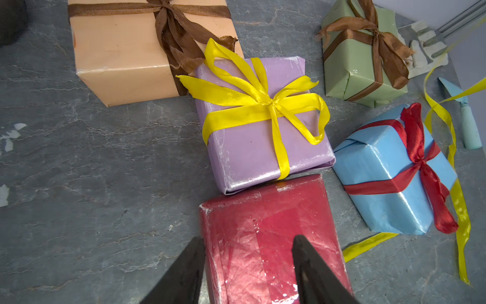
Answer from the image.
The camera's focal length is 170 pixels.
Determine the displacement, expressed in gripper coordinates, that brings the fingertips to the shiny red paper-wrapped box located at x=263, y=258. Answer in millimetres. In the end effector's own frame, reaching the shiny red paper-wrapped box located at x=263, y=258 takes a move of 16 millimetres to the right, 62 millimetres down and 32 millimetres forward.
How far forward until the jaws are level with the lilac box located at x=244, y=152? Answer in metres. I'd say 0.086 metres.
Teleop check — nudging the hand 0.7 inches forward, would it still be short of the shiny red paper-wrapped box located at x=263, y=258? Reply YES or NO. YES
